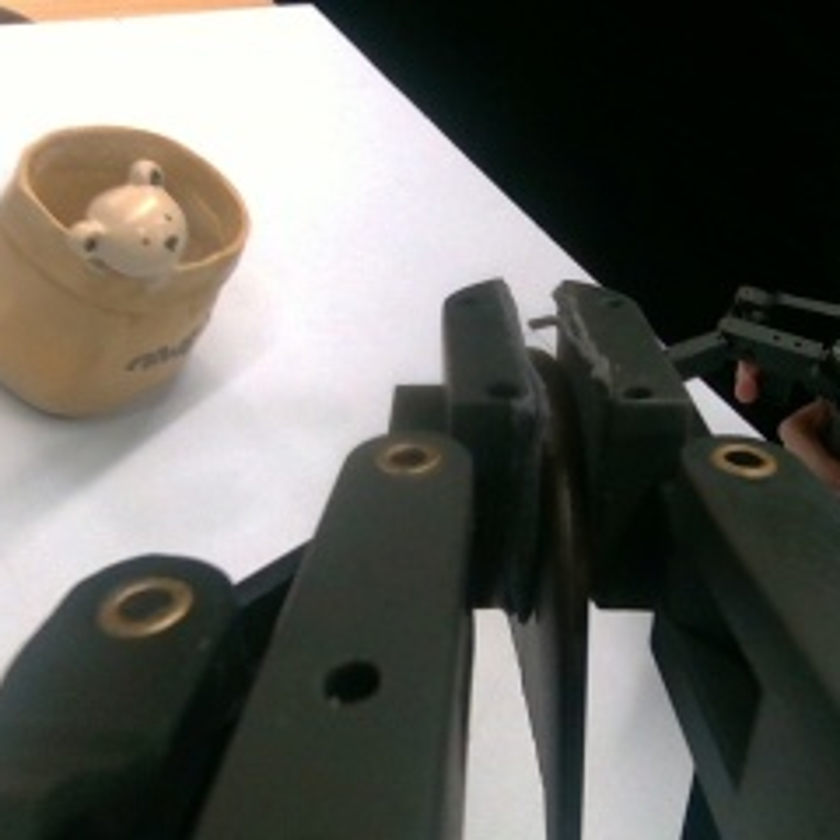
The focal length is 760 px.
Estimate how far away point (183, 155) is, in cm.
28.2
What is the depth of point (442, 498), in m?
0.08
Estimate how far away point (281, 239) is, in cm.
40.8
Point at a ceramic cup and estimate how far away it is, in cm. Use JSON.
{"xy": [82, 334], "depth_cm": 24.9}
